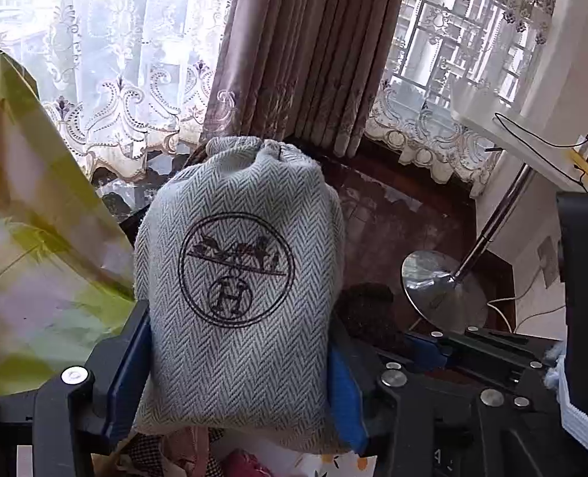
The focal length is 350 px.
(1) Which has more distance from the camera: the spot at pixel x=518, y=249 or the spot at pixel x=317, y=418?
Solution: The spot at pixel x=518, y=249 is farther.
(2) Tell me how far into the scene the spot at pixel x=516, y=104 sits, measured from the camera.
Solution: The spot at pixel x=516, y=104 sits about 1.46 m away.
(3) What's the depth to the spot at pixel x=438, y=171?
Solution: Roughly 1.77 m.
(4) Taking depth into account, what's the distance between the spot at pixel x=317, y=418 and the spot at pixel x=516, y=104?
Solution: Close to 1.93 m.
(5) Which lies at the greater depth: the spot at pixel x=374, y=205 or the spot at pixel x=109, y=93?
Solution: Farther: the spot at pixel x=374, y=205
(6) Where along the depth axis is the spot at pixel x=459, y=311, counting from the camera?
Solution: About 1.23 m.
